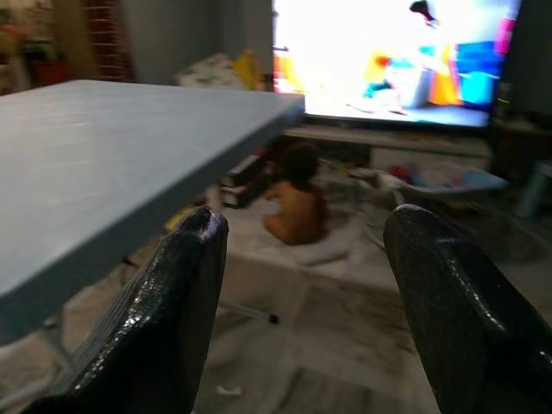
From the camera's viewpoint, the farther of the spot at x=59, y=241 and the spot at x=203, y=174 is the spot at x=203, y=174.
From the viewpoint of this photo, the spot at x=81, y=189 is 41.8 cm away.
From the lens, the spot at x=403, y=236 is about 8.8 cm away.
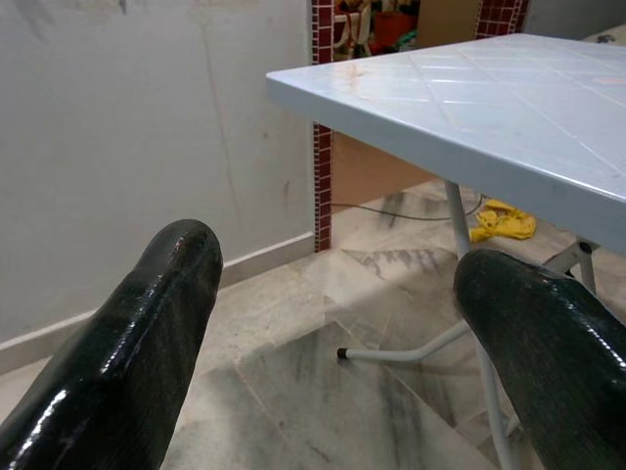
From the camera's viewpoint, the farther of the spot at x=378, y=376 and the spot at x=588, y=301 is the spot at x=378, y=376.
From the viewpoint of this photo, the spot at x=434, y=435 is 88.9 cm away.
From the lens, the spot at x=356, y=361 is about 104.9 cm away.
